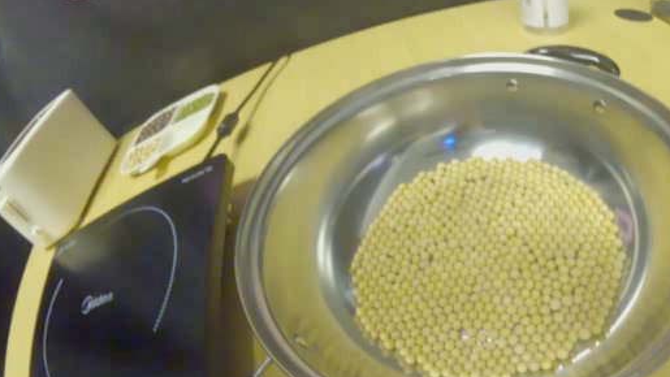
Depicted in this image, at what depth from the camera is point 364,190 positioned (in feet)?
0.994

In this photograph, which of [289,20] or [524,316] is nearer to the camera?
[524,316]

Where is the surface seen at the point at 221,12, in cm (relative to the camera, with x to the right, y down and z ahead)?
(-20.1, -30.9, 58.0)

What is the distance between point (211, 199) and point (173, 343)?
13.3cm

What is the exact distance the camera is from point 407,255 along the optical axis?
0.865 ft

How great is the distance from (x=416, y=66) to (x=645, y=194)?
188mm

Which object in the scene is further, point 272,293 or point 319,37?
point 319,37

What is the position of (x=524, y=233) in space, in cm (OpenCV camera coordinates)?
(11.7, 3.0, 23.8)

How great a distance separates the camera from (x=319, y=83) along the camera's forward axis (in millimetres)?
530

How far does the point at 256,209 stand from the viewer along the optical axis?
261mm

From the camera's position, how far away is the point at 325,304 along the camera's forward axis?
24.7 centimetres

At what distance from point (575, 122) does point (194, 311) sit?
29.3 centimetres

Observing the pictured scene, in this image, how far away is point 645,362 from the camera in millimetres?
111

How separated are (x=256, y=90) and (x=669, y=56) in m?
0.537

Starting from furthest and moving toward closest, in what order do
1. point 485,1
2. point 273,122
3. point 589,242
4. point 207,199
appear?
point 485,1, point 273,122, point 207,199, point 589,242

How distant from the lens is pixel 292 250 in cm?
26.2

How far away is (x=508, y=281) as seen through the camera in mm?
221

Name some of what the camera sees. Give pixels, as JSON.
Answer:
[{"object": "induction cooktop", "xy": [128, 336]}]
